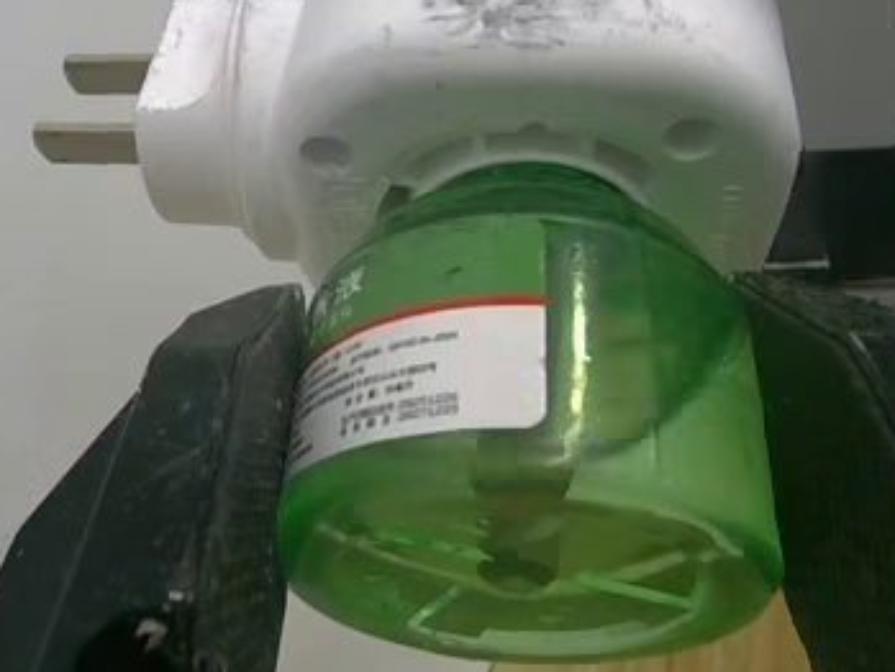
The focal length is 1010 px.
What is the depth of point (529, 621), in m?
0.084
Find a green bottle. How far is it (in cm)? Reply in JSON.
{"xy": [529, 478], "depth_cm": 6.7}
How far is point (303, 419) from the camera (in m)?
0.078
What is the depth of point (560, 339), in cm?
7.1
